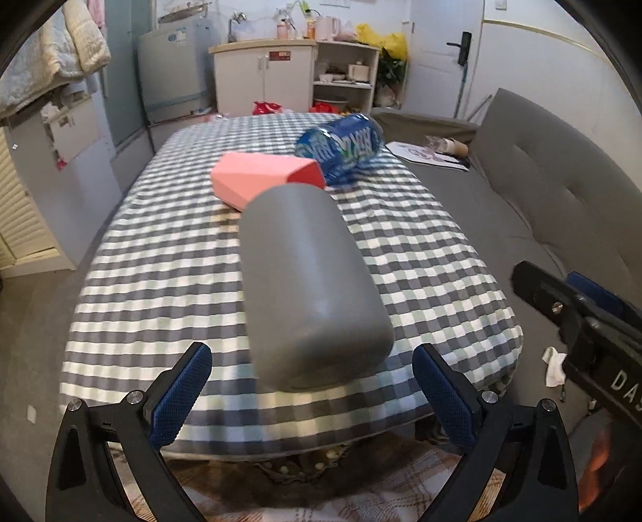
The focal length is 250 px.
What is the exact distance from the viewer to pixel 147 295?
16.5 cm

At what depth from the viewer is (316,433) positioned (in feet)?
0.380

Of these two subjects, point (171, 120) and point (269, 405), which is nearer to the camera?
point (269, 405)

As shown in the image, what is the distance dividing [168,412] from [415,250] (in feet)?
0.703

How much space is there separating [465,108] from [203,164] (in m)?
1.485

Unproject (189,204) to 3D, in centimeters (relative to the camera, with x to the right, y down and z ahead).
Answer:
(-13.6, -7.7, 24.2)

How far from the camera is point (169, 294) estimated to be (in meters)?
0.168

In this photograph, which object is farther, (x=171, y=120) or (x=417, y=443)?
(x=171, y=120)

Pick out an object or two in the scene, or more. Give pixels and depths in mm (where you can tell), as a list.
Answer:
- grey cup [309, 281]: 101 mm
- pink faceted cup [267, 179]: 172 mm
- blue water bottle [341, 145]
- checked tablecloth [161, 257]: 192 mm

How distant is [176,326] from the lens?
15.2 centimetres

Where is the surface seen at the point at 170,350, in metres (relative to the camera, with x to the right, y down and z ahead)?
(-0.094, 0.051, 0.140)

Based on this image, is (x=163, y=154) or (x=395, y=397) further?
(x=163, y=154)

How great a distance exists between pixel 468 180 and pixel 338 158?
0.853 meters

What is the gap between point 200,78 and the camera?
1.205 metres

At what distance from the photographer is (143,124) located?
4.331 ft

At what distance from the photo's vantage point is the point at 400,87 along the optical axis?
158.4 centimetres

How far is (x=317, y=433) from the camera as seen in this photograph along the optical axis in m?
0.116

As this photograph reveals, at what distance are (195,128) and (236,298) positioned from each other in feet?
1.544
